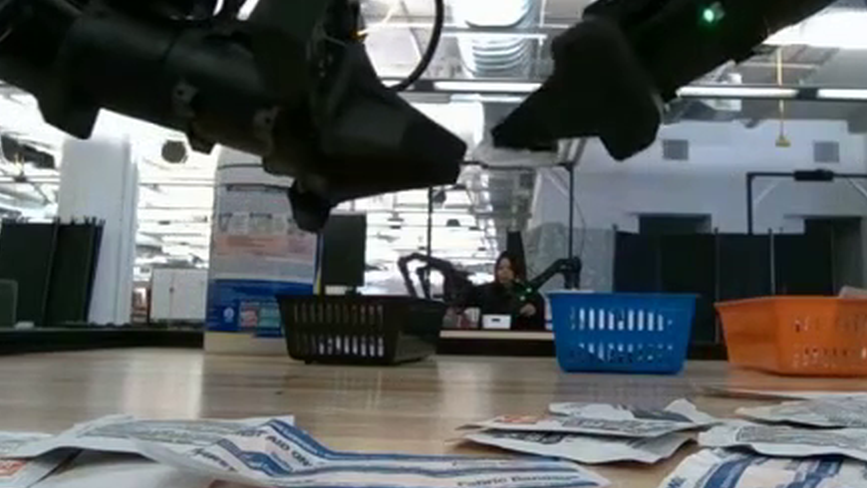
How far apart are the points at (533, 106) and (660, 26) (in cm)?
8.1
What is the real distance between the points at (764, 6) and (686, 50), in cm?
3.9
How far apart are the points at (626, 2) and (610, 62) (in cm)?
6.7
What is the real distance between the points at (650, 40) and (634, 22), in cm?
1.2
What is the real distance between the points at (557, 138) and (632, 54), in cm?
9.1
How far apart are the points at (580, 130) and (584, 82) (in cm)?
8.4
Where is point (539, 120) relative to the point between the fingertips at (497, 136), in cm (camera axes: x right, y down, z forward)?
2.4, -0.5, -2.3
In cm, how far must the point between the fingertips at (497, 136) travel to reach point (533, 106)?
3.5
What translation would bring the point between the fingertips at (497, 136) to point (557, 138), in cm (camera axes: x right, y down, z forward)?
3.4, 0.5, -2.3
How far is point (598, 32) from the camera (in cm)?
26.6
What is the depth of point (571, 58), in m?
0.27
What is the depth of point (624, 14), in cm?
31.8
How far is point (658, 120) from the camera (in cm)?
27.6
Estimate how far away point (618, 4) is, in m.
0.32
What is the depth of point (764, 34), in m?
0.32
